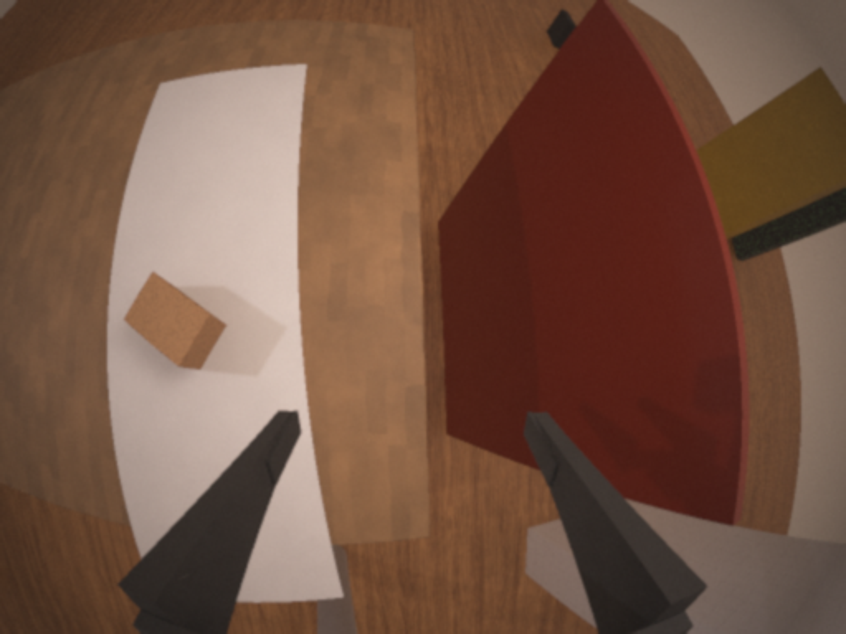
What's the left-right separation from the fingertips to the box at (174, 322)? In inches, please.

That's 8.0 in left.

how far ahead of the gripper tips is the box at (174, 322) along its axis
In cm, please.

That'd be 10.8 cm.

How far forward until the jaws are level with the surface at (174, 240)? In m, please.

0.190 m.

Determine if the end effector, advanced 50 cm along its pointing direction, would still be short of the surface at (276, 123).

nope

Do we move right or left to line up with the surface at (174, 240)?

Looks like left.

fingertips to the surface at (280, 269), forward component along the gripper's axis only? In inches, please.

Roughly 7.9 in ahead of the tips.

